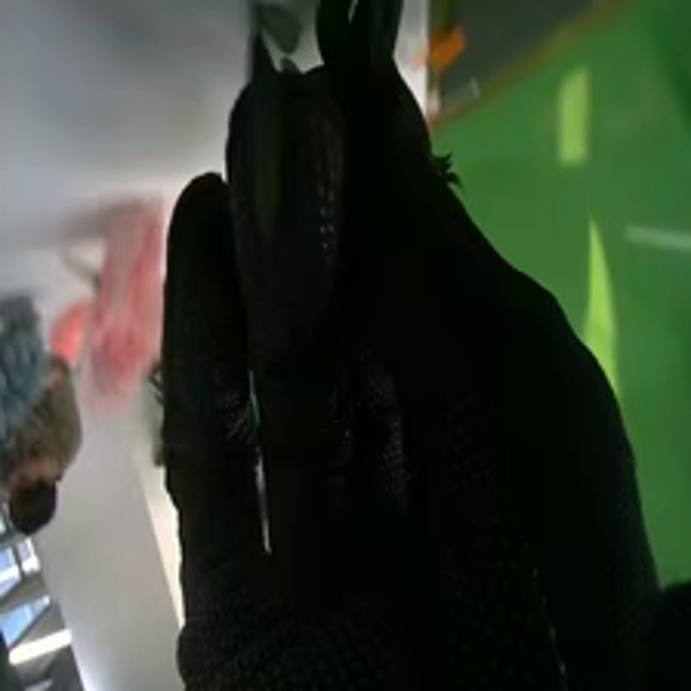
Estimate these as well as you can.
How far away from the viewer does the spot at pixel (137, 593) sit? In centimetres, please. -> approx. 273.7 cm
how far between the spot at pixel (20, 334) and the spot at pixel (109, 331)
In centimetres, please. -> approx. 6.1 cm
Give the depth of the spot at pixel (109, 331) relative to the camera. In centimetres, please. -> approx. 11.7 cm
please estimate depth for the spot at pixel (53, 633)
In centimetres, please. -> approx. 291.1 cm
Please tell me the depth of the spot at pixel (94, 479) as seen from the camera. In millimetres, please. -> approx. 2661 mm
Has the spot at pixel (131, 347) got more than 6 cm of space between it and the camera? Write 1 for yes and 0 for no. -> 1
